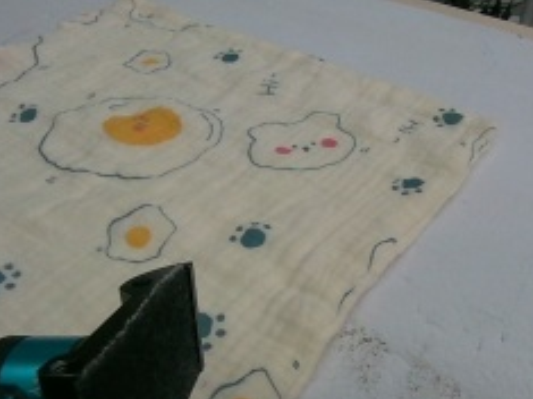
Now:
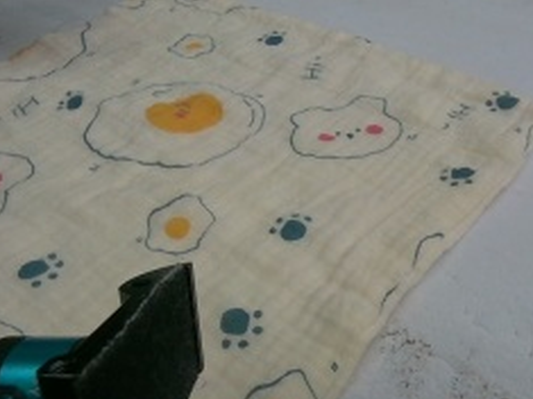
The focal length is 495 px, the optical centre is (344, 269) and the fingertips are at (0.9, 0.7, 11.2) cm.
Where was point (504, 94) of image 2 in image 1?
[450, 110]
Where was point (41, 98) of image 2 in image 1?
out of view
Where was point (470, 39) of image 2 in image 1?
[417, 60]
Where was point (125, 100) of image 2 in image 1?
[81, 114]
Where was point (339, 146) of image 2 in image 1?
[295, 158]
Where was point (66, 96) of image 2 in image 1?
[19, 109]
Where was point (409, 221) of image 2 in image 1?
[363, 227]
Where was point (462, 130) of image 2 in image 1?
[411, 144]
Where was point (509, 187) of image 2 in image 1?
[455, 195]
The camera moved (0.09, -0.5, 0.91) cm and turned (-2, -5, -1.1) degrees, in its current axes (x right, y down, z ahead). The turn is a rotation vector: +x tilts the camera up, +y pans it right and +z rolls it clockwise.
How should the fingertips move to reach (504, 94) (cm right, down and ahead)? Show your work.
Same point in image 1: (450, 110)
Lens distortion: small
Corrected for the turn = (450, 110) rotated by (2, 5, 1.1) degrees = (501, 89)
Parallax in y = 89 - 94 = -5 px, too small to triangulate
Estimated depth ~ 26.0 cm
Right of the camera = (x - centre x) * depth / focal length = (504 - 344) * 26.0 / 495 = 8.4 cm
Down from the camera = (y - centre y) * depth / focal length = (94 - 269) * 26.0 / 495 = -9.2 cm
Offset = (right, down, depth) - fingertips = (8.4, -9.2, 26.0) - (0.9, 0.7, 11.2) = (7.5, -9.9, 14.8) cm
Would closing now pinch that exact spot? no
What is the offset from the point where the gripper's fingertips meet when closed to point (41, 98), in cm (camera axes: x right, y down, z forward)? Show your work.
Same point in image 1: out of view, so can't triangulate
Estimated depth ~ 26.4 cm
Right of the camera ~ -16.3 cm
Down from the camera ~ -9.2 cm
Offset = (right, down, depth) - fingertips = (-16.3, -9.2, 26.4) - (0.9, 0.7, 11.2) = (-17.2, -9.9, 15.2) cm
Would closing now pinch that exact spot? no
